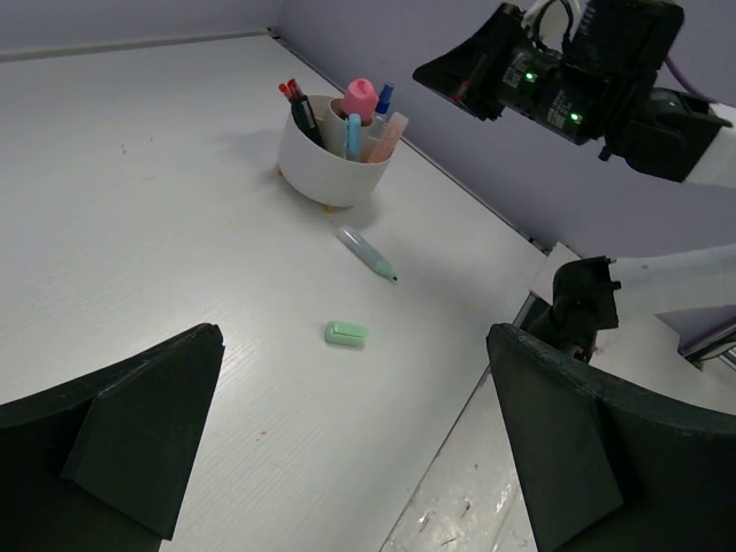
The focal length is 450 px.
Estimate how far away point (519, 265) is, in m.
0.750
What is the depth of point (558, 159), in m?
0.774
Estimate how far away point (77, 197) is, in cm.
47.4
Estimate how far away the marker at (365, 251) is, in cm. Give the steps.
Actual span ≈ 10.4 cm
Opposite edges: (340, 228), (396, 281)
Apparent span = √((396 - 340)² + (281 - 228)²) = 77 px
Depth = focal length · actual span / apparent span = 450 · 10.4 / 77 = 60.8 cm
